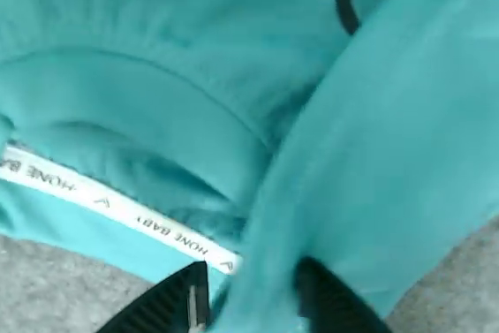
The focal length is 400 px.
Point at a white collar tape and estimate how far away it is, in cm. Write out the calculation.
Pixel: (119, 208)
Opposite edges: (0, 159), (240, 260)
Span in pixels = sqrt((240 - 0)^2 + (260 - 159)^2) = 260 px
Actual span: about 7.8 cm
Depth = focal length * actual span / span in pixels = 400 * 7.8 / 260 = 12.0 cm
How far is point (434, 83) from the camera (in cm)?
11.7
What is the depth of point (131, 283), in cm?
15.1
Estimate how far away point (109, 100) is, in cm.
10.9
